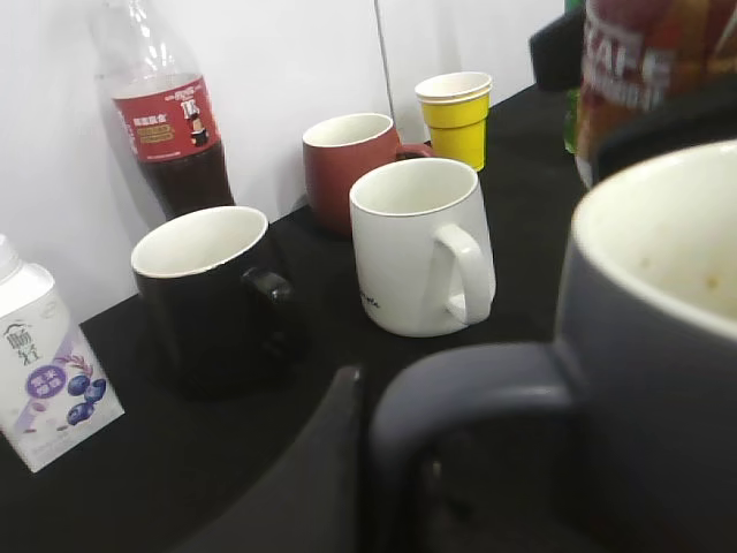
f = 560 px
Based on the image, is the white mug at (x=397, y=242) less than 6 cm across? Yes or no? No
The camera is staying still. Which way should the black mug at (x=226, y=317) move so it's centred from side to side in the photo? Right
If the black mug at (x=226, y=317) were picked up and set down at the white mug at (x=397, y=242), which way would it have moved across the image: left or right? Right
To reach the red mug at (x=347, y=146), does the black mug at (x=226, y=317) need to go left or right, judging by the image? Right
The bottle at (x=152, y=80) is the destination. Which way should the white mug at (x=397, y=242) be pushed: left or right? Left
